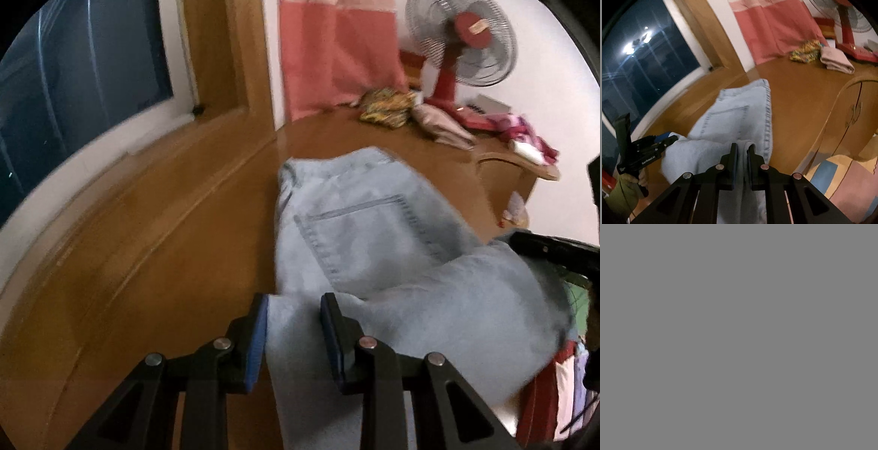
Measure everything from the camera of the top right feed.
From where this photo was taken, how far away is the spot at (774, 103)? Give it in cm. 27.6 cm.
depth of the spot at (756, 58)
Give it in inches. 21.5 in.
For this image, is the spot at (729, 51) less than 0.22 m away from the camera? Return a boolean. False
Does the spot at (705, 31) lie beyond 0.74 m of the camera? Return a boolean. False
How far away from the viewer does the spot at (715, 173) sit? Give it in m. 0.072 m.
